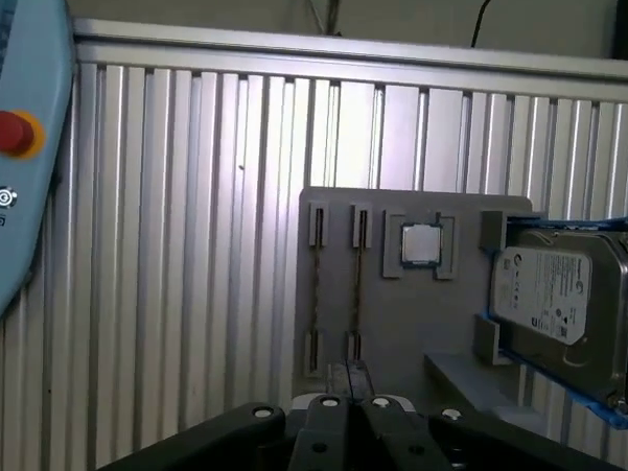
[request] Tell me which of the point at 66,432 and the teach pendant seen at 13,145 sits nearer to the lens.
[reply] The teach pendant seen at 13,145.
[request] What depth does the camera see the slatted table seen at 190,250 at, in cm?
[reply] 36.0 cm.
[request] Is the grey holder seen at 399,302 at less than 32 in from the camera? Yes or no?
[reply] Yes.
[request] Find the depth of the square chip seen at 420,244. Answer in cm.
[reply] 34.8 cm.
